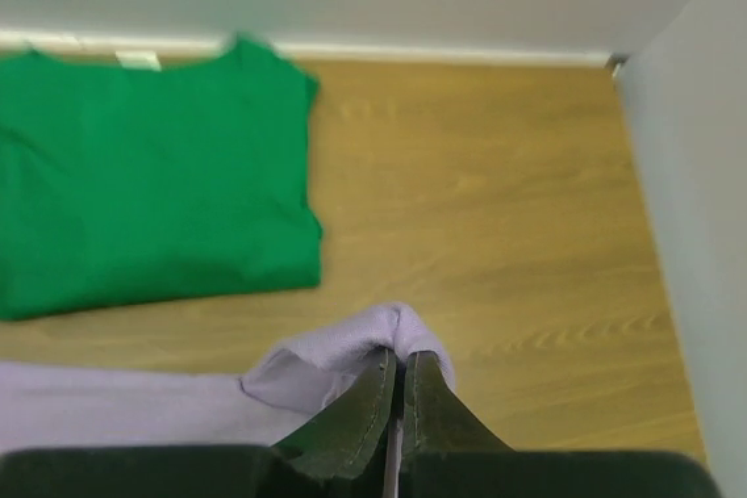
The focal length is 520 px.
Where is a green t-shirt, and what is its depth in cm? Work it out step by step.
Position in the image: (153, 184)
Endpoints: (149, 70), (165, 299)
Apparent span = √((165 − 149)² + (299 − 70)²) = 230 px
Physical span ≈ 18.0 cm
Distance = focal length × physical span / apparent span = 520 × 18.0 / 230 = 40.7 cm
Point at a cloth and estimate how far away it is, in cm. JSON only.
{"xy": [54, 407], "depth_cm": 36.1}
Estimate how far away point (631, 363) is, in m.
0.496
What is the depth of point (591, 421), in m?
0.471
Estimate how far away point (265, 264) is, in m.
0.397
